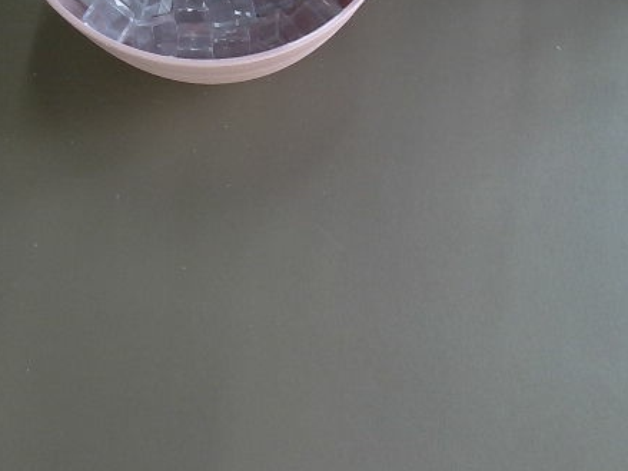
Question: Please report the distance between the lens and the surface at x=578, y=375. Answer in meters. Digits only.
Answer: 0.381

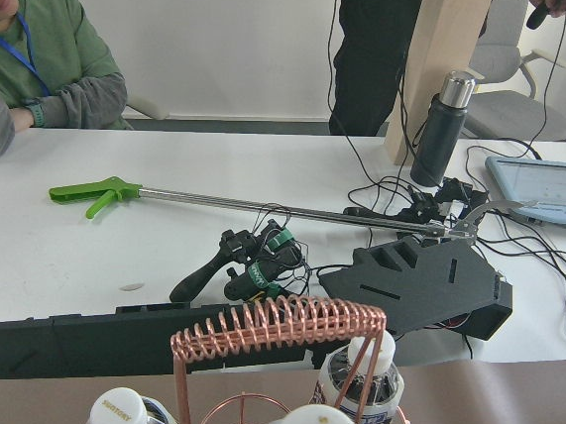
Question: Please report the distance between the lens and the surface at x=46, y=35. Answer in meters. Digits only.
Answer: 1.096

